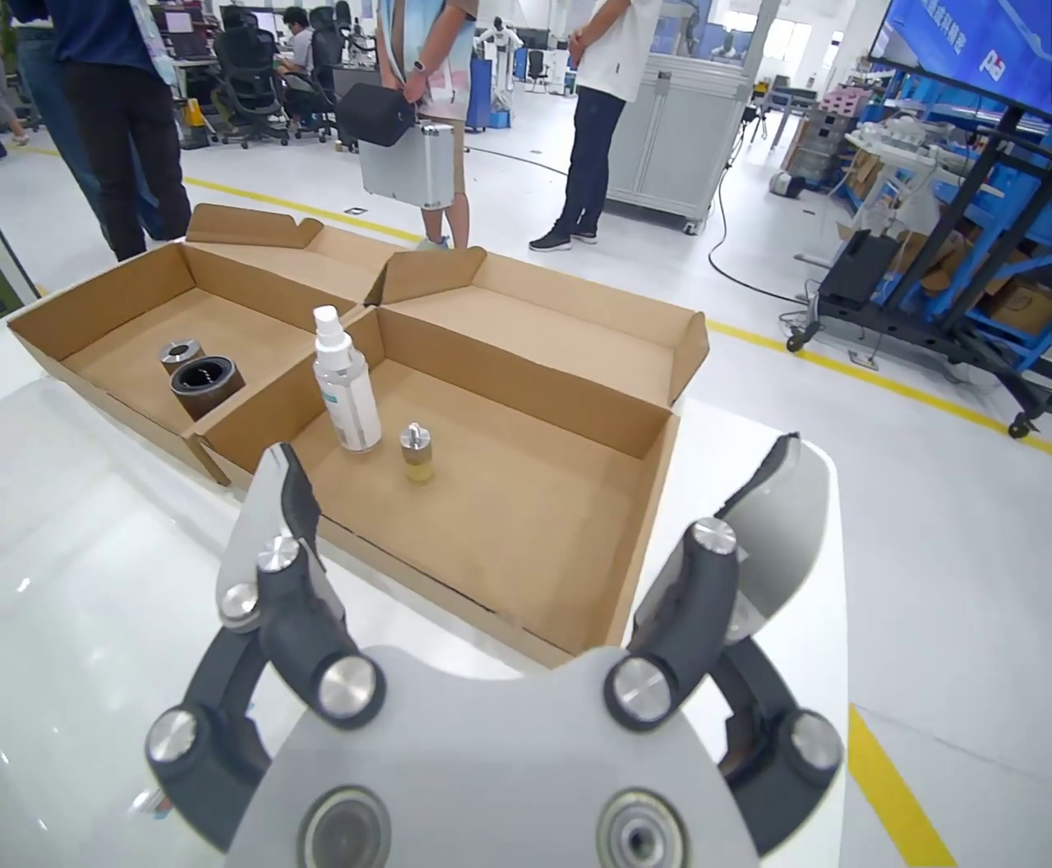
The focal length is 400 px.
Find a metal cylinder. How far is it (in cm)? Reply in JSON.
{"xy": [206, 380], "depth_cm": 33.9}
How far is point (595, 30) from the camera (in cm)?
153.9
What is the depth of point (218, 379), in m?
0.320
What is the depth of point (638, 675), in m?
0.057
